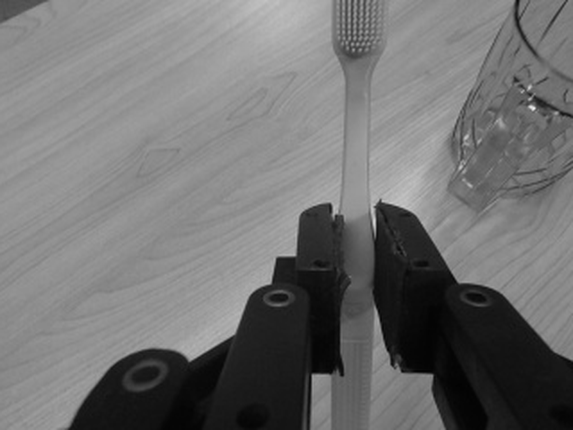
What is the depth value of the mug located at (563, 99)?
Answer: 5.9 inches
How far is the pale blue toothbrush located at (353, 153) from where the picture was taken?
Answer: 4.0 inches
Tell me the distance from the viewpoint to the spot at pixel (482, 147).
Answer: 8.0 inches
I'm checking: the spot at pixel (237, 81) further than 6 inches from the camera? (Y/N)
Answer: Y
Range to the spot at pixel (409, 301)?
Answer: 3.0 inches
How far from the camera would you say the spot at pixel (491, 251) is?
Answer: 8.7 inches
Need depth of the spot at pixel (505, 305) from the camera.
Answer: 2.6 inches
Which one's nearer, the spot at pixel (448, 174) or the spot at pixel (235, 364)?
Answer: the spot at pixel (235, 364)
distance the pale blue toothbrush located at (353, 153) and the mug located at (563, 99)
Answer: 4.4 inches
